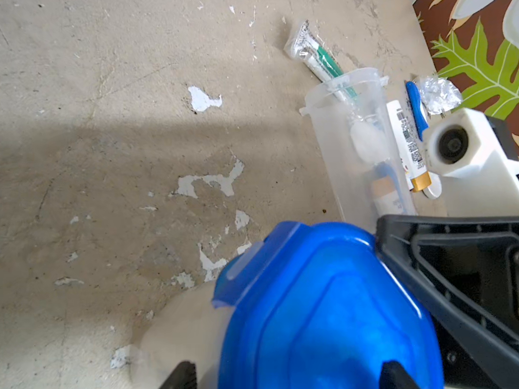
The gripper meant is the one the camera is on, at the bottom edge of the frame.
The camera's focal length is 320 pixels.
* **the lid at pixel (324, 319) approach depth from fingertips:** 1 centimeter
